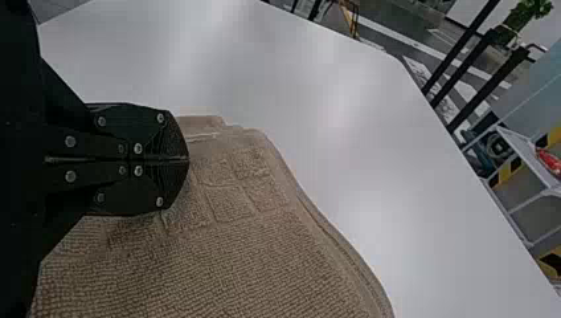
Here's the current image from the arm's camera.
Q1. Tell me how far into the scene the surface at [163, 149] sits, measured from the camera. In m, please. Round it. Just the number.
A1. 0.17

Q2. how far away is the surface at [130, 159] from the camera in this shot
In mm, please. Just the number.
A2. 151

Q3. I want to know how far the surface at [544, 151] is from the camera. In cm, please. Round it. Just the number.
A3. 165

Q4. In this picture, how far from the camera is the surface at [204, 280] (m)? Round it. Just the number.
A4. 0.18

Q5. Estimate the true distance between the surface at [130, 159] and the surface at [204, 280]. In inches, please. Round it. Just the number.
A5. 3

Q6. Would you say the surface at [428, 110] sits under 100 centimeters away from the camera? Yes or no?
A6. yes

